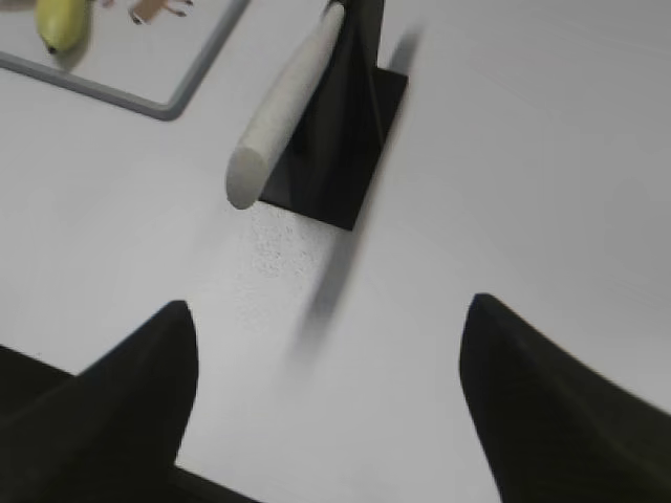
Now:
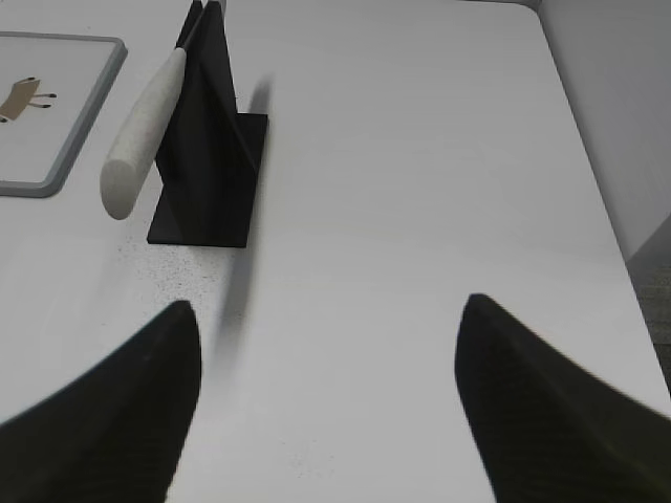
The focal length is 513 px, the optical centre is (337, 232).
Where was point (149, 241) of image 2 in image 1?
[259, 199]
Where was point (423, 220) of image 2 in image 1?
[555, 247]
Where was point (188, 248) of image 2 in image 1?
[294, 216]
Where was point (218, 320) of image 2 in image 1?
[309, 304]
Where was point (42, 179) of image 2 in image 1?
[165, 101]
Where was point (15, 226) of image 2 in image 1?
[131, 146]
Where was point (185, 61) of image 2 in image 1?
[341, 23]
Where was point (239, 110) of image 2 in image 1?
[378, 64]
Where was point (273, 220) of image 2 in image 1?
[387, 205]
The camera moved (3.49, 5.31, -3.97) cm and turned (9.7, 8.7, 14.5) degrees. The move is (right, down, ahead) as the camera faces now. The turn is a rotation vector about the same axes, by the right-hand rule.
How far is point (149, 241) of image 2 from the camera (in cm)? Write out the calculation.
Same point in image 1: (259, 199)
Lens distortion: small
Corrected for the turn = (259, 199) rotated by (-9.7, -8.7, -14.5) degrees = (182, 317)
Shift in y = 317 − 241 = 76 px
Pixels from centre = 317 − 232 = 85 px
Depth = (focal length × move down − pixels from centre × move ahead) / shift = (513 × 5.31 − 85 × (-3.97)) / 76 = (2724.03 − (-337.45)) / 76 = 3061.48 / 76 = 40.3 cm
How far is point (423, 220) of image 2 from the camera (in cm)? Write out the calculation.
Same point in image 1: (555, 247)
Lens distortion: small
Corrected for the turn = (555, 247) rotated by (-9.7, -8.7, -14.5) degrees = (478, 288)
Shift in y = 288 − 220 = 68 px
Pixels from centre = 288 − 232 = 56 px
Depth = (focal length × move down − pixels from centre × move ahead) / shift = (513 × 5.31 − 56 × (-3.97)) / 68 = (2724.03 − (-222.32)) / 68 = 2946.35 / 68 = 43.3 cm
